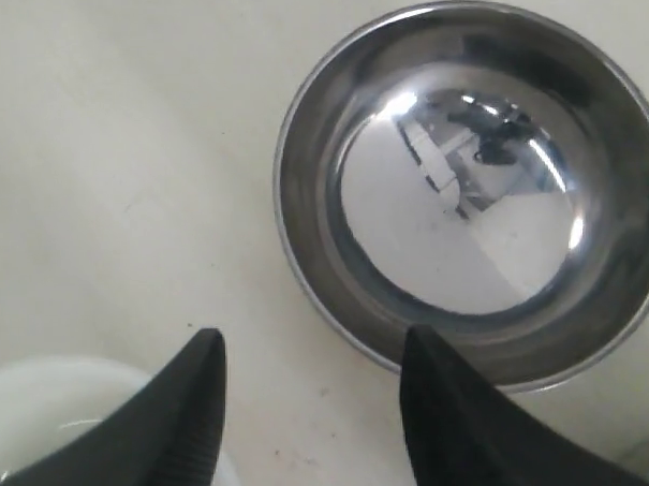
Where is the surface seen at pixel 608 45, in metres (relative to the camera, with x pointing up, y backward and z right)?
(0.097, -0.260, 0.139)

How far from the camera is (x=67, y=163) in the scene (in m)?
0.24

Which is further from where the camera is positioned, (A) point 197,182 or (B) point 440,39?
(A) point 197,182

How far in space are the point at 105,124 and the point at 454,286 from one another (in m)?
0.18

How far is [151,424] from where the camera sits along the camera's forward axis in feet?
0.26

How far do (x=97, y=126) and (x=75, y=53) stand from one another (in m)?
0.04

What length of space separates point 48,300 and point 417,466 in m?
0.19

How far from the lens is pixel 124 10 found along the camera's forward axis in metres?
0.26

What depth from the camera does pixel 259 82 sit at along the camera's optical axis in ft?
0.83

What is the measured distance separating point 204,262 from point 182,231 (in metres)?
0.02

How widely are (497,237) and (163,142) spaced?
0.16 meters

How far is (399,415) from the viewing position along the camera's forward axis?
106mm

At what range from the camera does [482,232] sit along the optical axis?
0.24m

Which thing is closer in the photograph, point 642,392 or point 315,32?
point 642,392

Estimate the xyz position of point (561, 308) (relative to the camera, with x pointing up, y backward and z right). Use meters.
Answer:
(-0.027, -0.223, 0.098)

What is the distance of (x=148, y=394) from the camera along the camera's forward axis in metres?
0.09

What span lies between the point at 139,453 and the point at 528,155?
8.64 inches

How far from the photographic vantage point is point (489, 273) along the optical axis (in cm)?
23.6

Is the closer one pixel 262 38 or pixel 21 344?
pixel 21 344

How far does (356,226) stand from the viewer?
0.24 m

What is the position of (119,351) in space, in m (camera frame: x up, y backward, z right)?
(-0.046, -0.227, -0.087)
